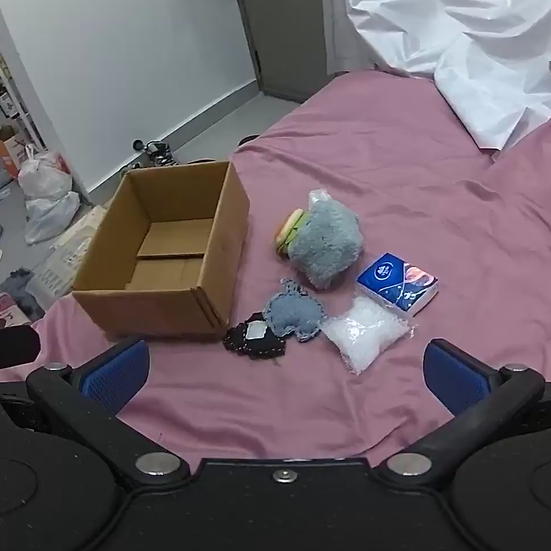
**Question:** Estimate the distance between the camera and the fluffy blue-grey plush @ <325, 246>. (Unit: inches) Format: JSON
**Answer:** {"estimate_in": 15.8}

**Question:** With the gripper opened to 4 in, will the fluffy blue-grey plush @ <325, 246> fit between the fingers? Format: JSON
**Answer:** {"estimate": true}

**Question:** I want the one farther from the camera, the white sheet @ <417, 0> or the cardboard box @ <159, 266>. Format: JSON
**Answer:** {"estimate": "white sheet"}

